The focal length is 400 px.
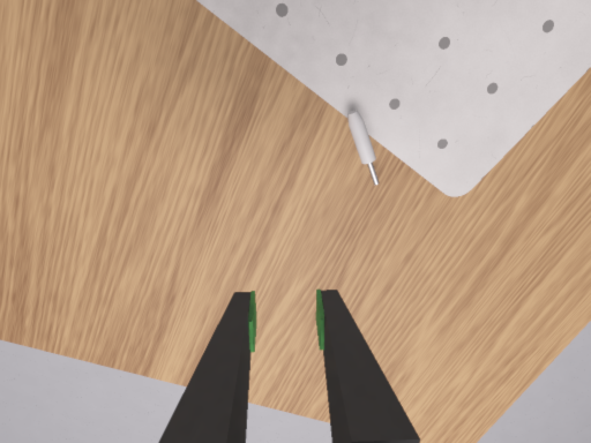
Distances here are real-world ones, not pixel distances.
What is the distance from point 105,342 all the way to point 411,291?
0.250 meters

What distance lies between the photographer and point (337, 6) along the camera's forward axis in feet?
0.749

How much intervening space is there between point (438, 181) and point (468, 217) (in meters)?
0.039

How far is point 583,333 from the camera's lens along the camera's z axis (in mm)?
1450

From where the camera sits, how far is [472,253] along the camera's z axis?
0.308 meters

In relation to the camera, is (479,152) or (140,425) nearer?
(479,152)

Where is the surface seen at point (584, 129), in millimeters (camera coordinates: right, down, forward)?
(193, -61, 269)

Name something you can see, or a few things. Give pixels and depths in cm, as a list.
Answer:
- plug (363,142): 25.4 cm

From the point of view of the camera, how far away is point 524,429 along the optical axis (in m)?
1.673

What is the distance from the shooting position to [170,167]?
0.265 meters

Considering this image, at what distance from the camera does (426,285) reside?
31.9 cm

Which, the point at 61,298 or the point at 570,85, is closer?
the point at 570,85

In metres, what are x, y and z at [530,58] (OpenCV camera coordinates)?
(0.144, -0.100, 0.247)

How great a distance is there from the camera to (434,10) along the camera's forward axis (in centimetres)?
23.2

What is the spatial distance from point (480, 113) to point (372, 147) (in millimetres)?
74

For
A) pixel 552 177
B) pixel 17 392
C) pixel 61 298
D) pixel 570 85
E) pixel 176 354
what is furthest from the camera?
pixel 17 392

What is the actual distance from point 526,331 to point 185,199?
0.304 meters

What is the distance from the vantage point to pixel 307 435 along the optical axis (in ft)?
5.286
